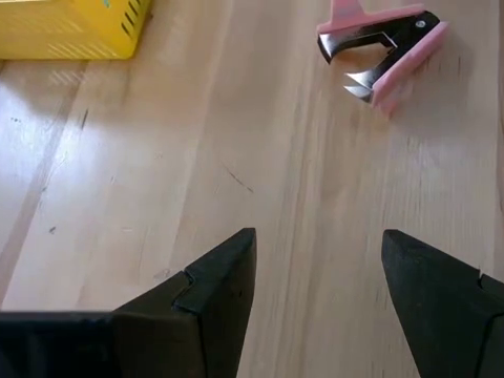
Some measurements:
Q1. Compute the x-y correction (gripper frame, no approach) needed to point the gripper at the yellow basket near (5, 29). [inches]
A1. To center the yellow basket near (5, 29) on the tool axis, the gripper moves 6.4 in to the left and 3.0 in up.

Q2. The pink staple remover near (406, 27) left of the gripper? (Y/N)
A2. N.

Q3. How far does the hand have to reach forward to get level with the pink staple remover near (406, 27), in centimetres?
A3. Measured along the approach axis, the fingertips are short of the pink staple remover near (406, 27) by 7.0 cm.

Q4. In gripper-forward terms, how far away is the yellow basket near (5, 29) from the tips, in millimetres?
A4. In the gripper's forward direction, the gap from the tips to the yellow basket near (5, 29) measures 100 mm.

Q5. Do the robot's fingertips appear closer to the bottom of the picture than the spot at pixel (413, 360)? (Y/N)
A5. N.

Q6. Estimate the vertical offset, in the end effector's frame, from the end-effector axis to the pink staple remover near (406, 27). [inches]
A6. In the end effector's frame, the vertical correction needed to align with the pink staple remover near (406, 27) is 2.9 in up.

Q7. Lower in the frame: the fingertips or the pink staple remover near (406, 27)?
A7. In the frame, the fingertips appear lower than the pink staple remover near (406, 27).

